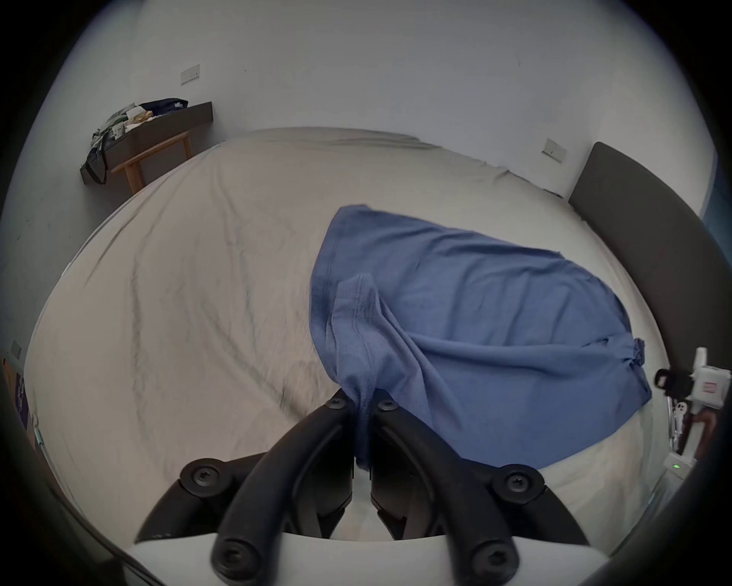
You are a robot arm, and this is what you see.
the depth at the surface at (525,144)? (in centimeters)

about 77.5 centimeters

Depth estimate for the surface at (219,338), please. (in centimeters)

about 17.8 centimeters

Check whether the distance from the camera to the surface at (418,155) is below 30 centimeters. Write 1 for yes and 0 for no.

0

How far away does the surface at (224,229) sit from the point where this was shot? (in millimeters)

about 283 millimeters

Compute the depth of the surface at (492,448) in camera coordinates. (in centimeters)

about 13.7 centimeters

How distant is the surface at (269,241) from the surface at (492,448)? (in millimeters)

about 347 millimeters

